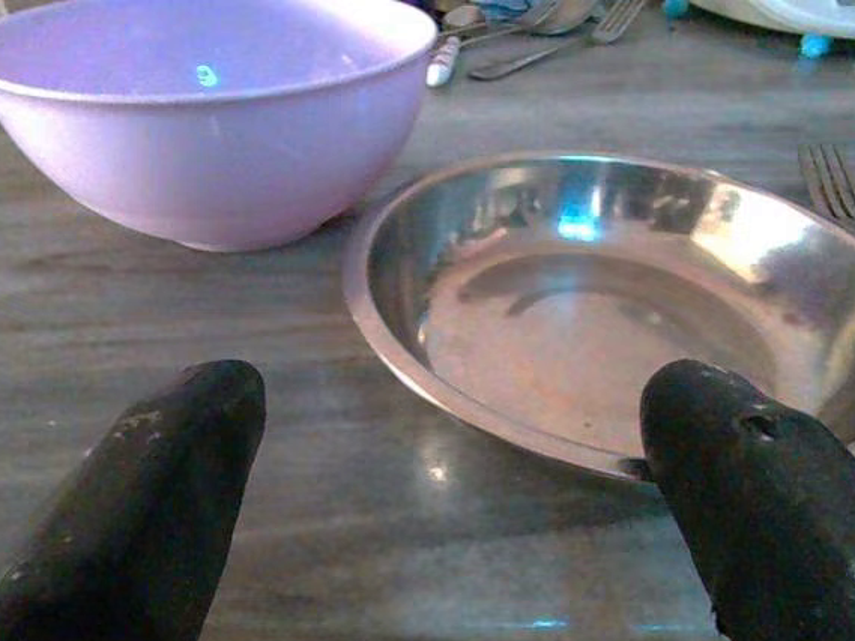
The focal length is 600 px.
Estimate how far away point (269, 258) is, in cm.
20.1
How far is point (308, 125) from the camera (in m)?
0.153
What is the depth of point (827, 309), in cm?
16.4
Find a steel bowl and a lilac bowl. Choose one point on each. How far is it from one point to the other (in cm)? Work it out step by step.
Steel bowl: pixel (525, 285), depth ≈ 18.7 cm
Lilac bowl: pixel (211, 123), depth ≈ 14.2 cm
Offset across the image ≈ 8.9 cm
Depth offset = 18.7 − 14.2 = 4.5 cm
Total distance = √(offset across the image² + depth offset²) = √(8.9² + 4.5²) = 10.0 cm
